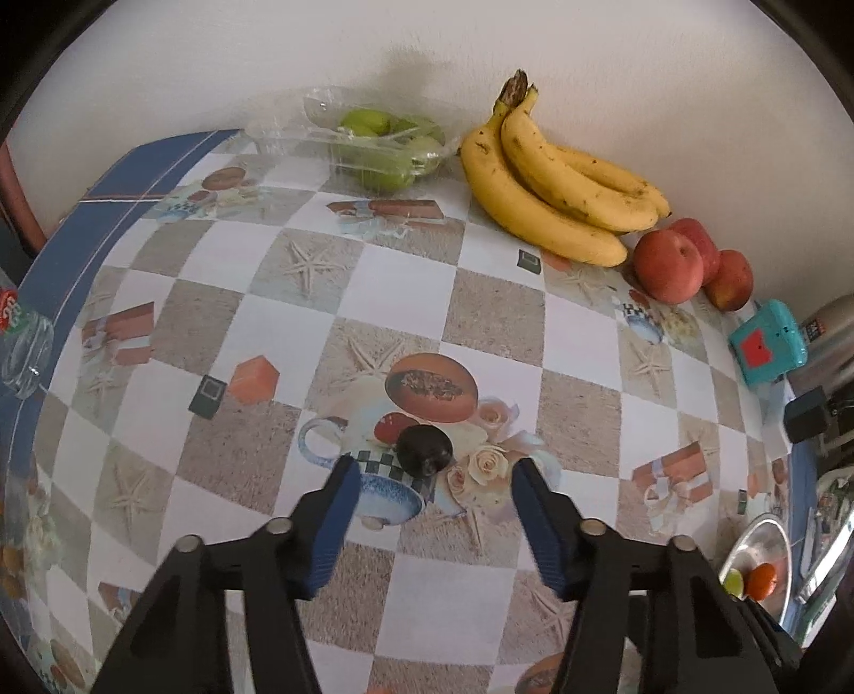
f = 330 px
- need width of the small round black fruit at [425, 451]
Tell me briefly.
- 2.7 centimetres wide.
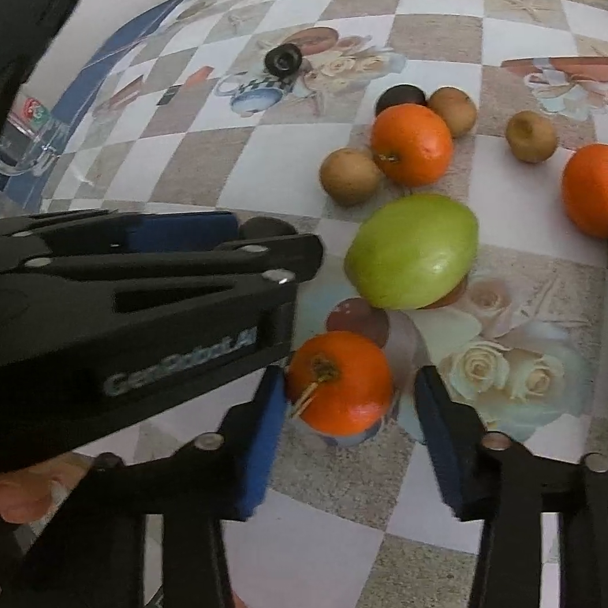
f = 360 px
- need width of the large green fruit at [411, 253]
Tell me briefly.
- 4.9 centimetres wide.
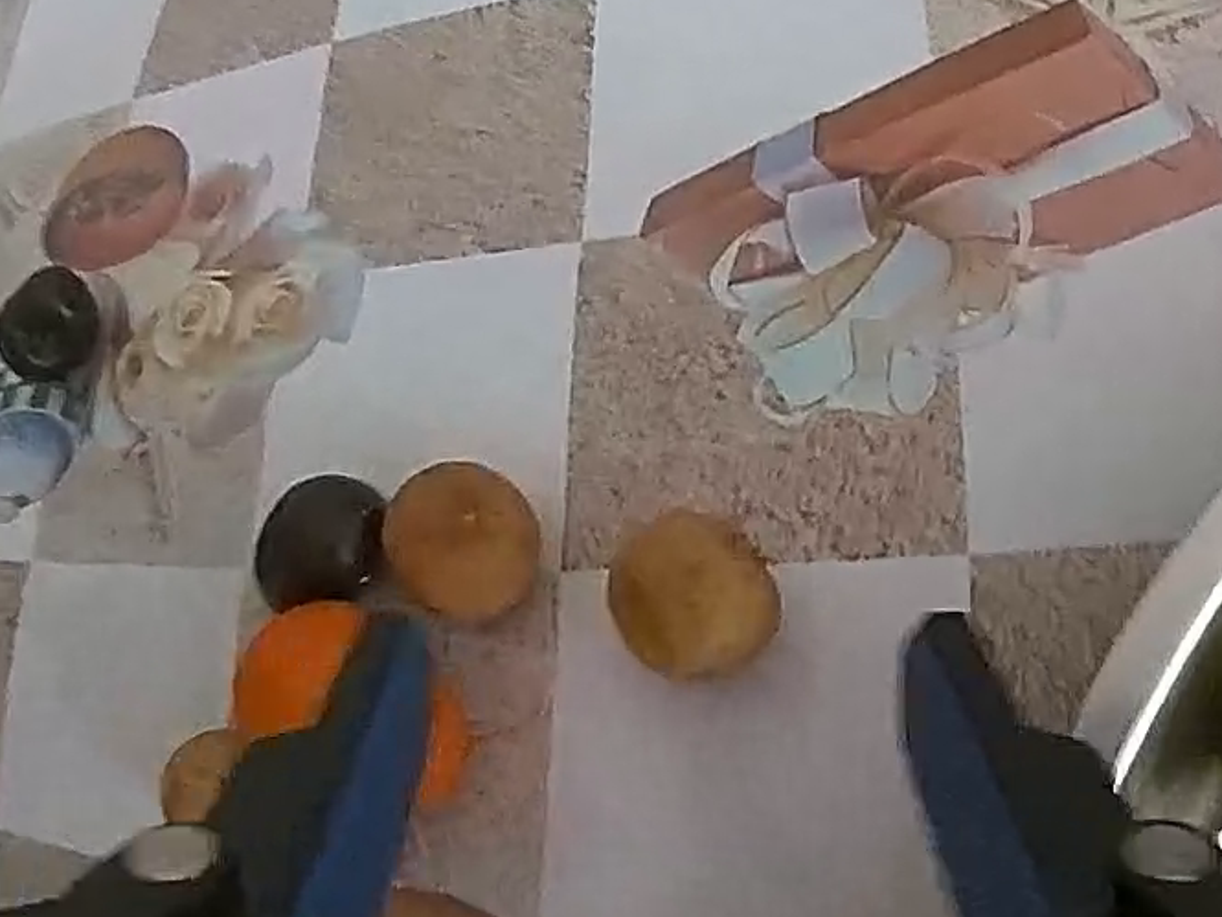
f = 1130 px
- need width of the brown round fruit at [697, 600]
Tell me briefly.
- 2.3 centimetres wide.
